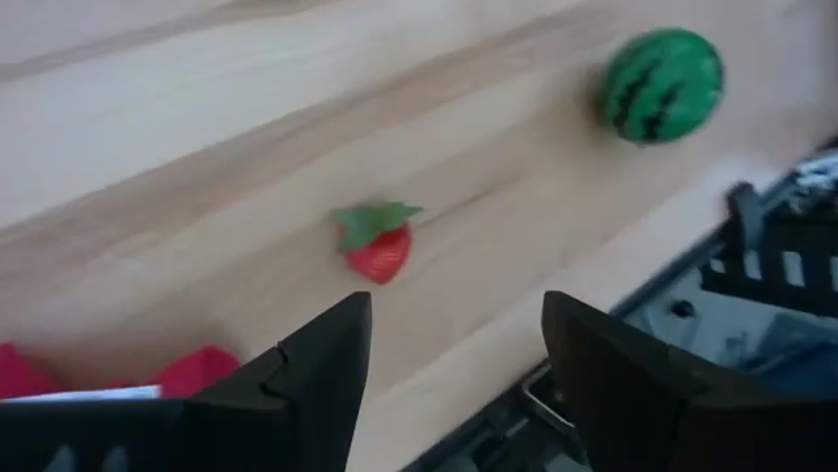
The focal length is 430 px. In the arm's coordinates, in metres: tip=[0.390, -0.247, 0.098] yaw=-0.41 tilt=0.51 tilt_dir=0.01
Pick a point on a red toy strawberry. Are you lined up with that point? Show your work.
Red toy strawberry: pixel (373, 223)
Spot straight below the gripper: (362, 261)
Error right in the image ≈ 0.006 m
Error up in the image ≈ 0.016 m
Image right, in the arm's axes = (cos(yaw), sin(yaw)) = (cos(-0.41), sin(-0.41)) = (0.917, -0.399)
Image up, in the arm's axes = (-sin(yaw), cos(yaw)) = (0.399, 0.917)
Move = error right × image right + error up × image up = 0.006 × (0.917, -0.399) + 0.016 × (0.399, 0.917) = (0.012, 0.012) m
New position = tip + move = (0.390, -0.247) + (0.012, 0.012) = (0.402, -0.235) m
Distance to move = √(0.012² + 0.012²) = 0.017 m
Lined up (within 0.02 m)? 0.017 < 0.02, so yes
